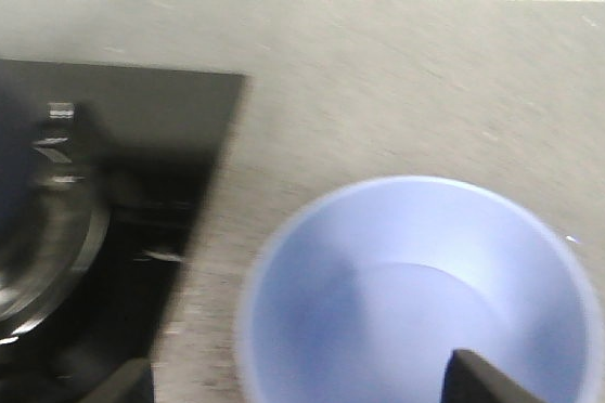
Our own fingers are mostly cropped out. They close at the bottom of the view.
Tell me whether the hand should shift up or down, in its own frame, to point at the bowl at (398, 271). down
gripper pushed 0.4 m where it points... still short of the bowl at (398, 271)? No
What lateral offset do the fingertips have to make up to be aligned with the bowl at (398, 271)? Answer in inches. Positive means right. 2.2
